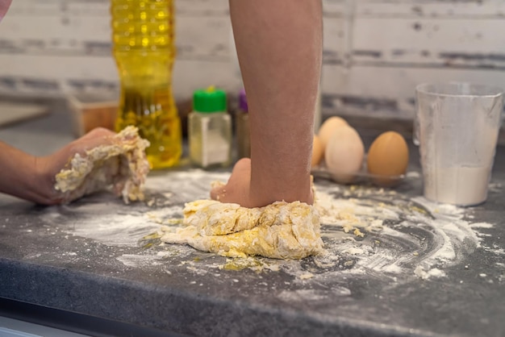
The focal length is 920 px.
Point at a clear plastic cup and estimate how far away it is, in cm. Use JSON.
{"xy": [457, 140], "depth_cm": 94.0}
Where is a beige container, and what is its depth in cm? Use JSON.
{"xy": [92, 113], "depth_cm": 119.7}
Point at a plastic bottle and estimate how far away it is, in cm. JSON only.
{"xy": [210, 129], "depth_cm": 109.0}
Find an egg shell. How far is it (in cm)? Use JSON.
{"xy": [344, 154], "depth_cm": 102.4}
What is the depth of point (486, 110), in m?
0.930
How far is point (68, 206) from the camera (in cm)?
96.9
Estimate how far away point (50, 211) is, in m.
0.953
